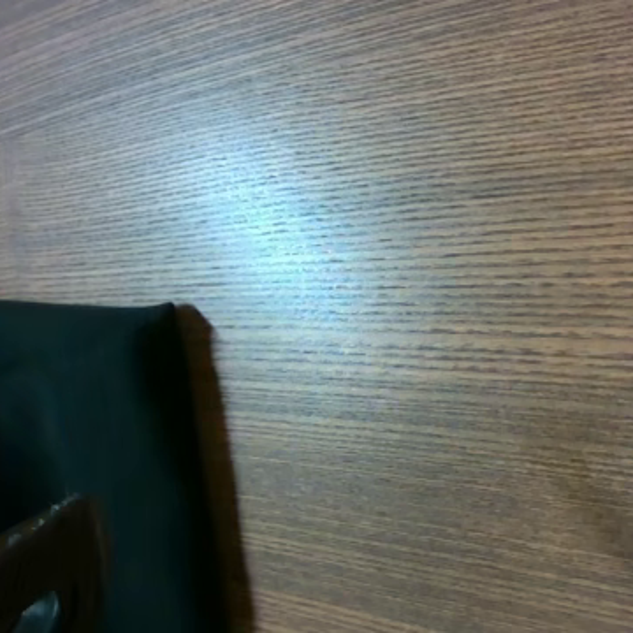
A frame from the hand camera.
[request] Operator question: is the dark cloth at pixel column 14, row 403 on the right of the gripper?
(a) No (b) Yes
[reply] a
[request] How far is the dark cloth at pixel column 14, row 403 beyond where the jaws currently end, along the gripper axis?
(a) 124 mm (b) 242 mm
[reply] a
